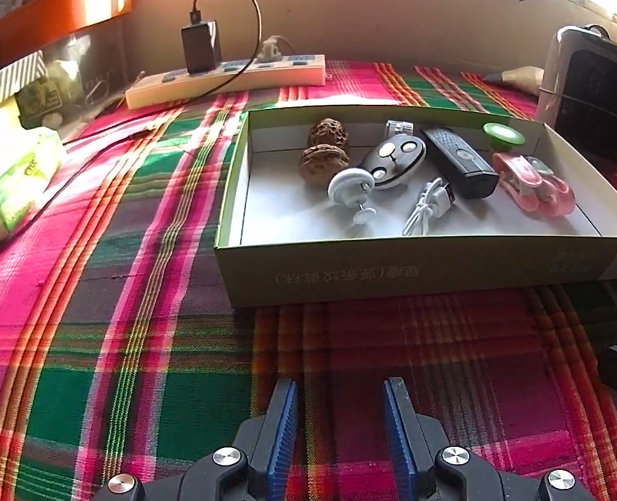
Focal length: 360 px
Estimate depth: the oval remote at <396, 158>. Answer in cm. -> It's 20.3cm away.
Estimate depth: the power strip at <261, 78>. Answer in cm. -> It's 37.9cm away.
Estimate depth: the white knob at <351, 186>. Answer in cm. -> It's 18.5cm away.
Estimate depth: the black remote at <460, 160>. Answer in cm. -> It's 19.9cm away.
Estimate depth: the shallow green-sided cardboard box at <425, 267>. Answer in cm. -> It's 13.7cm away.
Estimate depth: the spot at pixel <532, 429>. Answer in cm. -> It's 10.3cm away.
